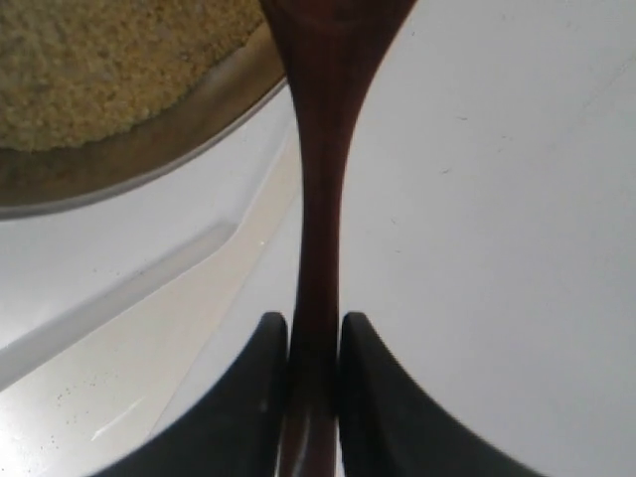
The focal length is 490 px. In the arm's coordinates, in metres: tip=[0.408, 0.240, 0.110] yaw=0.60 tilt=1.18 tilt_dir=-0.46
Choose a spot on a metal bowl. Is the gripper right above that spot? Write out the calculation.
Metal bowl: at (169, 149)
Where the gripper would land: left of the image
Offset right in the image: about 0.012 m
Offset up in the image: about 0.011 m
Image right, in the arm's axes = (cos(yaw), sin(yaw)) = (cos(0.60), sin(0.60)) = (0.825, 0.565)
Image up, in the arm's axes = (-sin(yaw), cos(yaw)) = (-0.565, 0.825)
Move = offset right * image right + offset up * image up = 0.012 * (0.825, 0.565) + 0.011 * (-0.565, 0.825) = (0.004, 0.016) m
Goal = tip + move = (0.408, 0.240) + (0.004, 0.016) = (0.412, 0.256) m
Distance to move = sqrt(0.004^2 + 0.016^2) = 0.016 m
Lined up (within 0.02 m)? 0.016 < 0.02, so yes
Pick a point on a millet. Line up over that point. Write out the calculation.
Millet: at (99, 60)
Where the gripper would land: left of the image
Offset right in the image: about 0.014 m
Offset up in the image: about 0.033 m
Image right, in the arm's axes = (cos(yaw), sin(yaw)) = (cos(0.60), sin(0.60)) = (0.825, 0.565)
Image up, in the arm's axes = (-sin(yaw), cos(yaw)) = (-0.565, 0.825)
Move = offset right * image right + offset up * image up = 0.014 * (0.825, 0.565) + 0.033 * (-0.565, 0.825) = (-0.007, 0.035) m
Goal = tip + move = (0.408, 0.240) + (-0.007, 0.035) = (0.401, 0.275) m
Distance to move = sqrt((-0.007)^2 + 0.035^2) = 0.036 m
Lined up before the move (within 0.02 m)? 0.036 >= 0.02, so no
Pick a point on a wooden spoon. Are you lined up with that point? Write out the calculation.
Wooden spoon: at (323, 149)
Where the gripper would land: left of the image
Offset right in the image: about 0.033 m
Offset up in the image: about 0.023 m
Image right, in the arm's axes = (cos(yaw), sin(yaw)) = (cos(0.60), sin(0.60)) = (0.825, 0.565)
Image up, in the arm's axes = (-sin(yaw), cos(yaw)) = (-0.565, 0.825)
Move = offset right * image right + offset up * image up = 0.033 * (0.825, 0.565) + 0.023 * (-0.565, 0.825) = (0.014, 0.038) m
Goal = tip + move = (0.408, 0.240) + (0.014, 0.038) = (0.422, 0.278) m
Distance to move = sqrt(0.014^2 + 0.038^2) = 0.040 m
Lined up (within 0.02 m)? 0.040 >= 0.02, so no
